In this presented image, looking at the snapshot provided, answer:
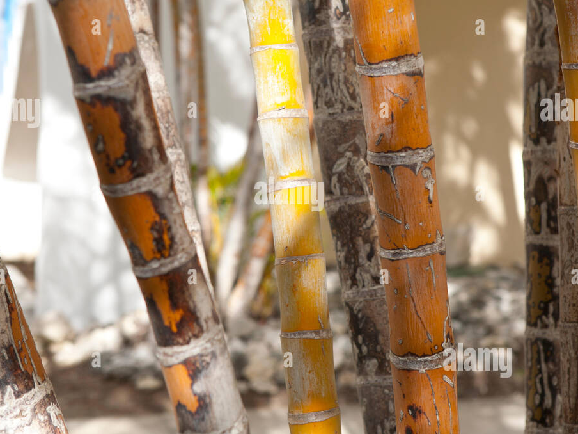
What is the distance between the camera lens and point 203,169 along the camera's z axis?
4867 mm

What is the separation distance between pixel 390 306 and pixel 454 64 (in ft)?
17.8

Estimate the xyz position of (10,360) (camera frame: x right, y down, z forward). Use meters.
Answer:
(-0.36, 0.19, 0.89)

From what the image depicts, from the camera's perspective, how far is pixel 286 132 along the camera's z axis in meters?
1.29

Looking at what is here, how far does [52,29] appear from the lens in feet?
17.2

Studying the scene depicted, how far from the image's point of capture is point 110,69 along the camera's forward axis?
84cm

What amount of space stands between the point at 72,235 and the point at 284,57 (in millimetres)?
4422

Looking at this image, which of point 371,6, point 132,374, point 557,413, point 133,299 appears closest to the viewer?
point 371,6

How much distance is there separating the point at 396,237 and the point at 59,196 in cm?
468

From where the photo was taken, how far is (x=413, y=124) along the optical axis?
98 centimetres

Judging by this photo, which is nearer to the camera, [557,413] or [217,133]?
[557,413]

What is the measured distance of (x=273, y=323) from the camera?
506 cm

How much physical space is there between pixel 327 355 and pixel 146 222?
0.56m

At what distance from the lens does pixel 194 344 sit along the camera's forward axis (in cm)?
100

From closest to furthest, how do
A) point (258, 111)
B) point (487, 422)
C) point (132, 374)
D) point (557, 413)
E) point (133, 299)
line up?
point (258, 111), point (557, 413), point (487, 422), point (132, 374), point (133, 299)

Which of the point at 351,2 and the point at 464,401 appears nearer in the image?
the point at 351,2

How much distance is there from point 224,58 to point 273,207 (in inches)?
180

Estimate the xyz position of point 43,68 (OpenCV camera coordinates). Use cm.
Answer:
(-190, -114, 528)

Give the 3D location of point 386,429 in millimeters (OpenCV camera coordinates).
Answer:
(202, 438, 1407)

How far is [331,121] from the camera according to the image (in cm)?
134

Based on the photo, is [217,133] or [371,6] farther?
[217,133]

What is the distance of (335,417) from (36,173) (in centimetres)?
761

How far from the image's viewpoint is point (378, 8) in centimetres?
95
